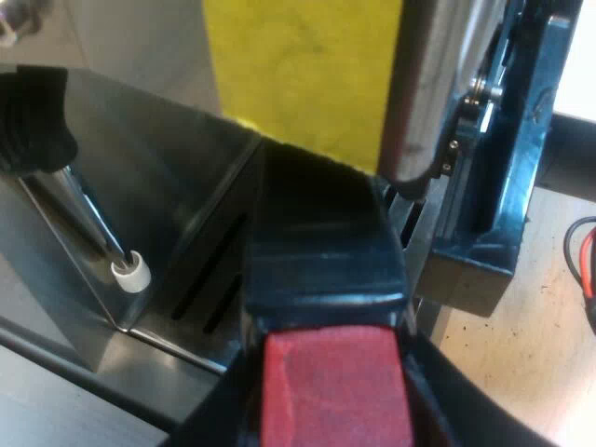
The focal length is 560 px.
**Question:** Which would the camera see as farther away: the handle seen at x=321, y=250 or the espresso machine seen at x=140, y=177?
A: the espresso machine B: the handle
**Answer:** A

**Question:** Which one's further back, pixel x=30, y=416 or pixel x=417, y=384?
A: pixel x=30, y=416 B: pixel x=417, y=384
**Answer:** A

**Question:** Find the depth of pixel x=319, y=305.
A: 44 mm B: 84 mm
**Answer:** B

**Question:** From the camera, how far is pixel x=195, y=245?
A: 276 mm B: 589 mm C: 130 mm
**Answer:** A

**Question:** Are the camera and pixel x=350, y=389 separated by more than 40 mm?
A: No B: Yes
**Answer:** B

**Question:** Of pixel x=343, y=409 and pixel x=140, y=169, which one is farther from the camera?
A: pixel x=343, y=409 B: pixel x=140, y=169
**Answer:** B

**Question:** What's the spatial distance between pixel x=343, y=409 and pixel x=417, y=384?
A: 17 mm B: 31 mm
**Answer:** A

